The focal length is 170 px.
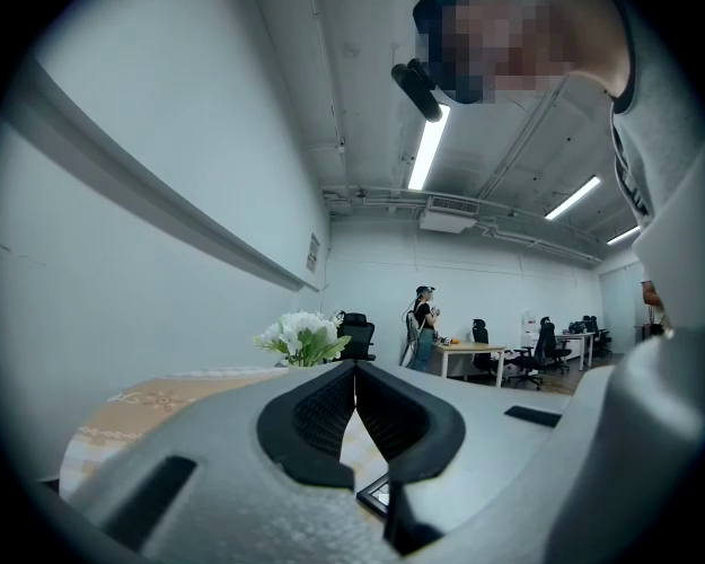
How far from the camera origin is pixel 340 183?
252.8 cm

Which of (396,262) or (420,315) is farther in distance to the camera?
(396,262)

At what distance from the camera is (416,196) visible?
277.2 centimetres

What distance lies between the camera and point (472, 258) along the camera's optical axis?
120.20 inches

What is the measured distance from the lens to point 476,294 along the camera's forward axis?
2908 millimetres

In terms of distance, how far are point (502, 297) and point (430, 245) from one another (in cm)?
190.0

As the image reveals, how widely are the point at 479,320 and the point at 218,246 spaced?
3521 millimetres

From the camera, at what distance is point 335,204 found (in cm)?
299.1

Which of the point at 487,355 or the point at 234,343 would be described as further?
the point at 487,355

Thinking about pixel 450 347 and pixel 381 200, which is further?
pixel 381 200

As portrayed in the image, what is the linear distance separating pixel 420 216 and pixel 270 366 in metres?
3.553

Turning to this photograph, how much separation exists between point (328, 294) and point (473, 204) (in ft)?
9.979

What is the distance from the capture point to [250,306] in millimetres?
1439

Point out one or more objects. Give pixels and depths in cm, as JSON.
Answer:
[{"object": "person", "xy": [423, 328], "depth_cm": 218.8}]

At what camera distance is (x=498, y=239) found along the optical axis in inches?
121.48

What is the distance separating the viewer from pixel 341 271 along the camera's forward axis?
3.188 meters

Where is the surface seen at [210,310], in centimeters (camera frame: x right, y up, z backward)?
(-99.1, -20.7, -98.2)

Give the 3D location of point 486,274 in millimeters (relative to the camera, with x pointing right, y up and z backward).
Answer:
(2758, 136, -2966)
